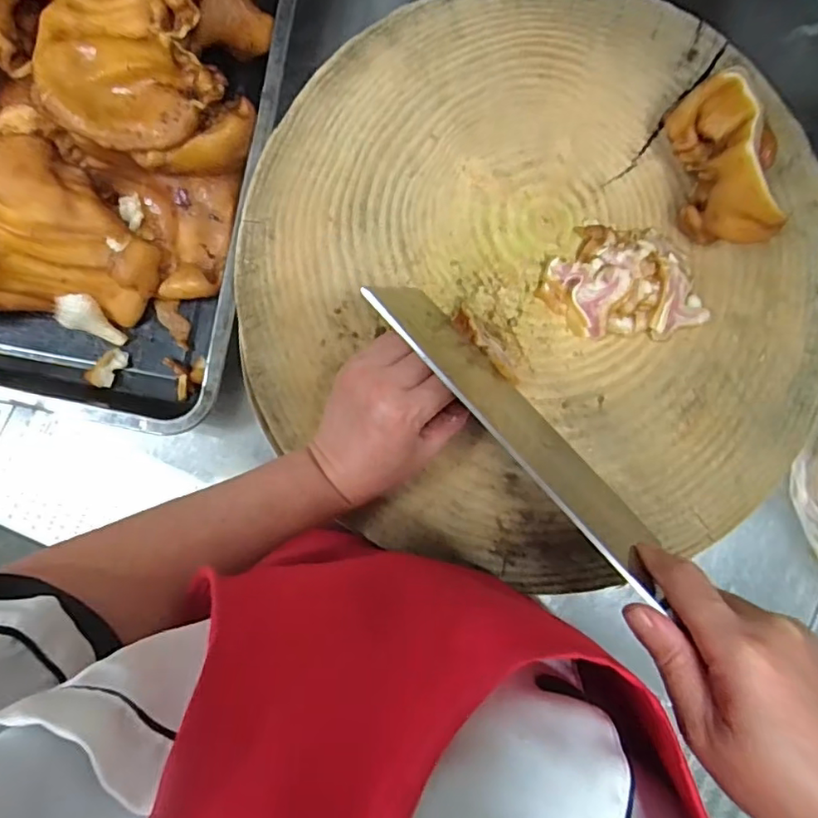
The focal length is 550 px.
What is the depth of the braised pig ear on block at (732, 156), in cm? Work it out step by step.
Opposite edges: (722, 70), (751, 244)
Actual span ≈ 12.5 cm
Span in the image = √((751 - 722)² + (244 - 70)²) = 176 px
Distance = focal length × actual span / span in the image = 550 × 12.5 / 176 = 39.1 cm
